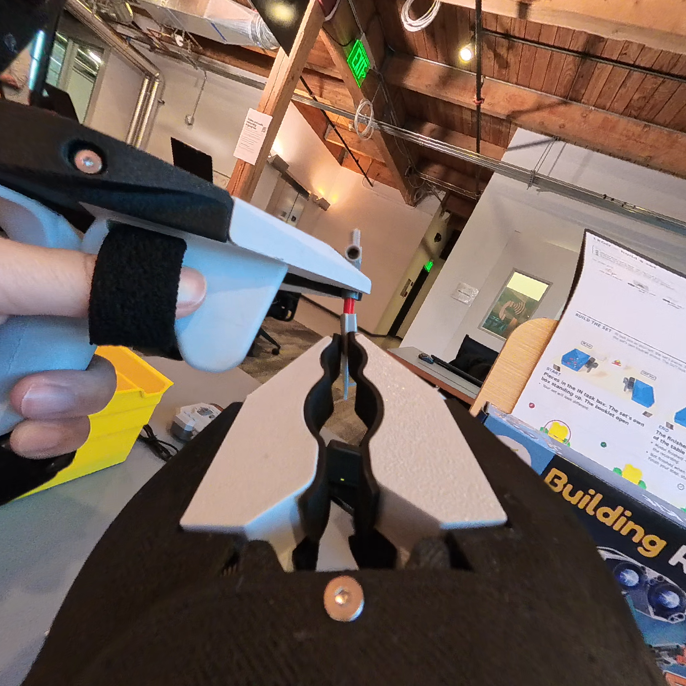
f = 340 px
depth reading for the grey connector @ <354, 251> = 0.157 m.
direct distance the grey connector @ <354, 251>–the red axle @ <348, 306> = 0.026 m.
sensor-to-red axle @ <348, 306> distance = 0.152 m.
